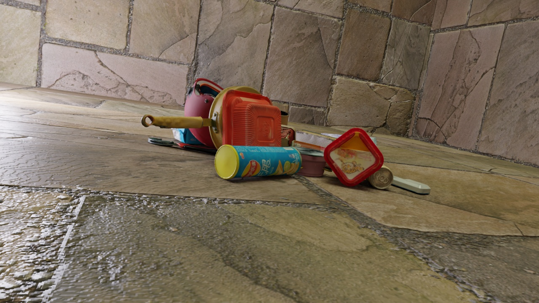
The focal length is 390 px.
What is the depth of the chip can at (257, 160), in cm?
86.2
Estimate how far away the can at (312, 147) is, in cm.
112.9
